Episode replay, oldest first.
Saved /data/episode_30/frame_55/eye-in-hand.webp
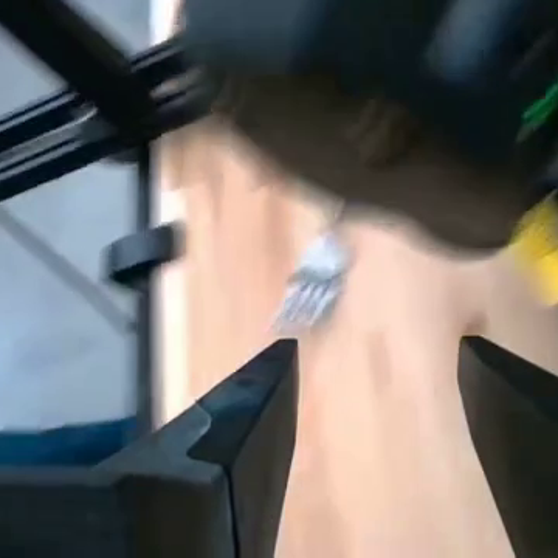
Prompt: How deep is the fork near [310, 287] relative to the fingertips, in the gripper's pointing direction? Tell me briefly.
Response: The fork near [310, 287]: 16.4 cm.

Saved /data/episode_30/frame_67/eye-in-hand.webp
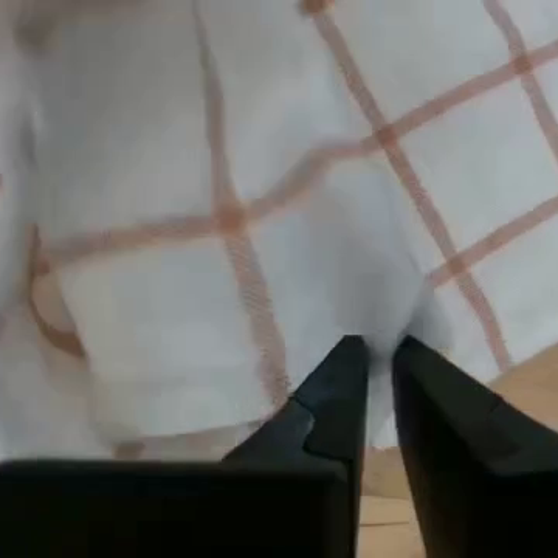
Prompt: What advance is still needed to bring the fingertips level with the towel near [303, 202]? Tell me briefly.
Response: Something like 7.3 cm.

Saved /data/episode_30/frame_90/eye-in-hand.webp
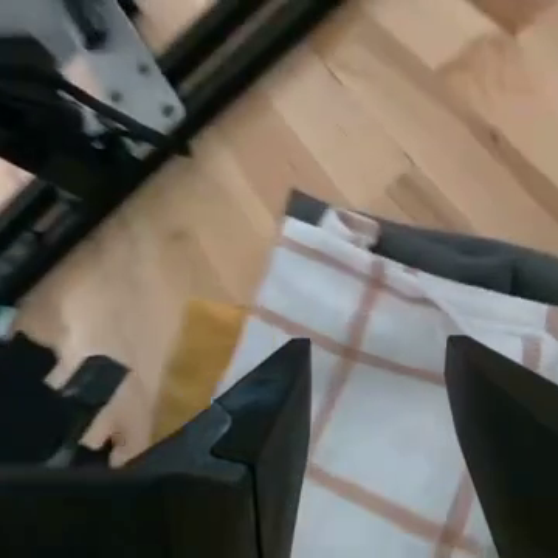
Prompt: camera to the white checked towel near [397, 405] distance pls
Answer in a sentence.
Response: It's roughly 20.8 cm from the lens.

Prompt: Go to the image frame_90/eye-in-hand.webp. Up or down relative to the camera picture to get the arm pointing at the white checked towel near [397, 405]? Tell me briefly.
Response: Down, as the camera sees it.

